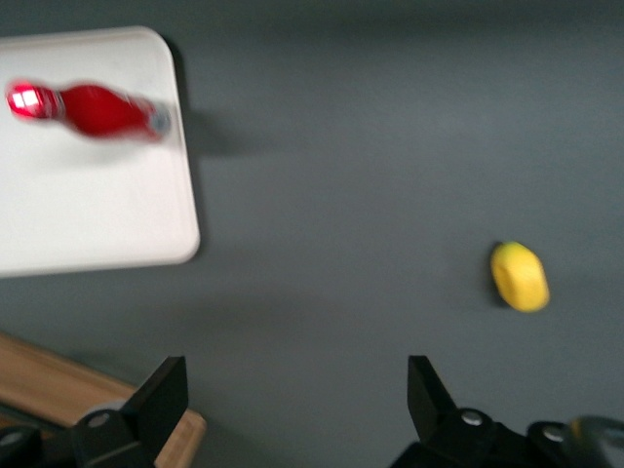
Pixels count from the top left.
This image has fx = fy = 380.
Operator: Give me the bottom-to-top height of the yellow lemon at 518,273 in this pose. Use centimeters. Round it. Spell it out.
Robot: five centimetres
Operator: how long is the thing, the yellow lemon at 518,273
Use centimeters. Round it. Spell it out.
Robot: eight centimetres
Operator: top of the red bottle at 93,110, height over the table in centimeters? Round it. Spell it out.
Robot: eighteen centimetres
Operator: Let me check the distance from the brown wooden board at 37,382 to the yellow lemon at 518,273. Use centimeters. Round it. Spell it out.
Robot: fifty-eight centimetres
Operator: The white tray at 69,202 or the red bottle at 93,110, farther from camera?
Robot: the white tray
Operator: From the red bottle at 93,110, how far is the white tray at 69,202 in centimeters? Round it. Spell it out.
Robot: nineteen centimetres
